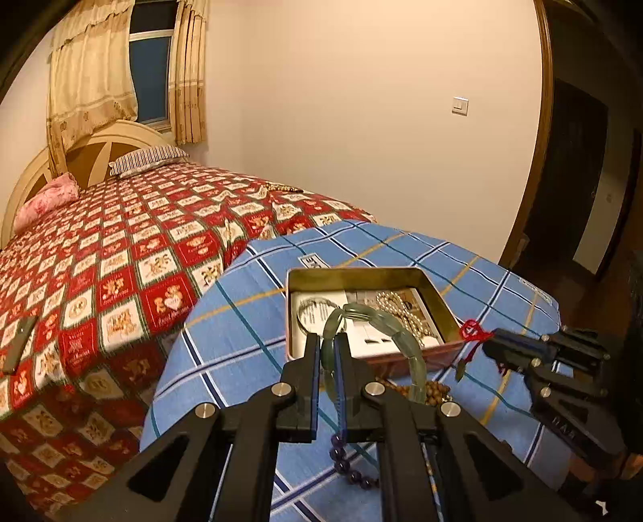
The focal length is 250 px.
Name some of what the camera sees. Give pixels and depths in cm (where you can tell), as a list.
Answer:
- green jade bracelet [386, 325]
- red patterned cover [120, 249]: 43.0 cm
- open tin box [431, 291]: 32.2 cm

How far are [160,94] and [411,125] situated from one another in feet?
6.631

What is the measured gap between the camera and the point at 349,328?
0.309 m

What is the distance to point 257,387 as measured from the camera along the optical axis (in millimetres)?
226

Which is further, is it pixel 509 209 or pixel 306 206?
pixel 509 209

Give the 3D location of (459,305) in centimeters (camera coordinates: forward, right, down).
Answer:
(34.8, 21.5, 4.6)

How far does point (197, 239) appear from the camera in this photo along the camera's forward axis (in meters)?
0.463

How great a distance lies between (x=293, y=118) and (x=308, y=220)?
1486 millimetres

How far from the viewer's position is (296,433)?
0.214ft

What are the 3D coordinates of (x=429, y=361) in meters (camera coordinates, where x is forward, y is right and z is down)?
(0.242, 0.115, 0.093)

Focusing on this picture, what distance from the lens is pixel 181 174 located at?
1.093 meters

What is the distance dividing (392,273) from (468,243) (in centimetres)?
114.8

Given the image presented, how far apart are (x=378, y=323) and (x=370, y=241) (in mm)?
361

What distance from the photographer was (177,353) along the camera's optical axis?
24.4cm

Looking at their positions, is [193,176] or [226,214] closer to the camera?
[226,214]

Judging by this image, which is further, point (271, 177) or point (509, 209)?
point (271, 177)

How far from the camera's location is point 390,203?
144.7 centimetres

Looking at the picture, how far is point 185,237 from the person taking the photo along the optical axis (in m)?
0.467
